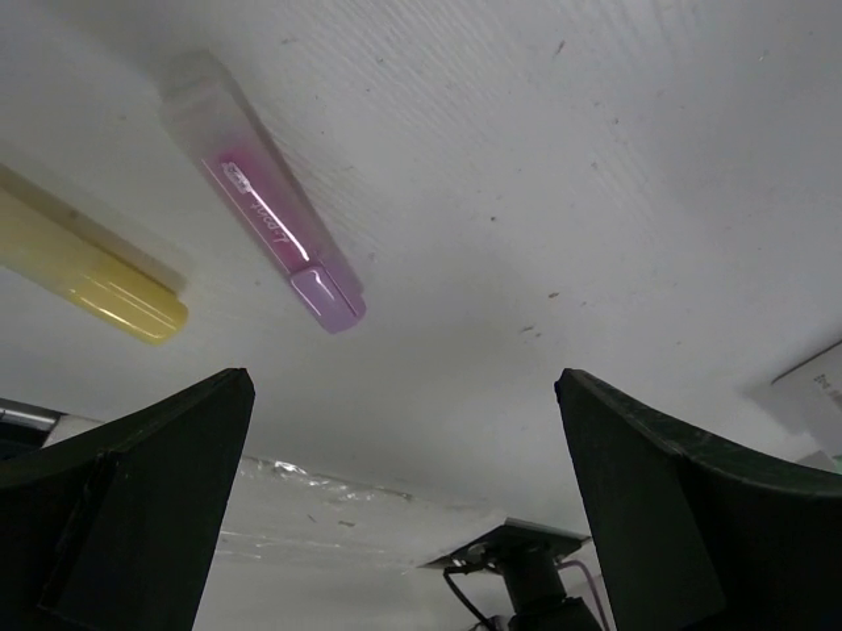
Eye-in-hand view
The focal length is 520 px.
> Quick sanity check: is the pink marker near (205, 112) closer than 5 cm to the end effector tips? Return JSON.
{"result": false}
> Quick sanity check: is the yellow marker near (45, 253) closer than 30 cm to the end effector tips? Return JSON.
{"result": true}
